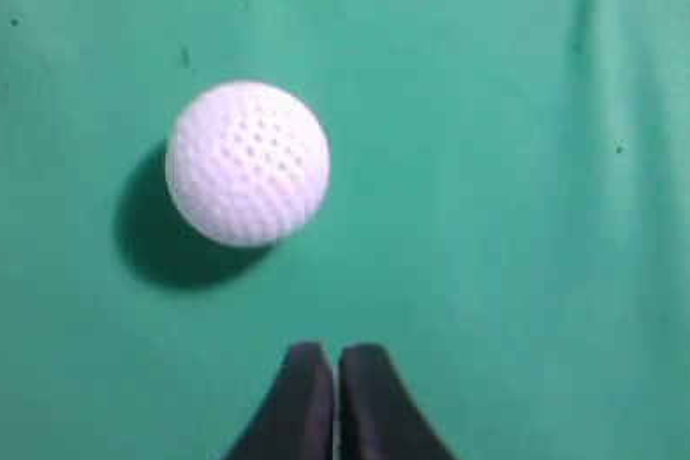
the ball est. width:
3.9 centimeters
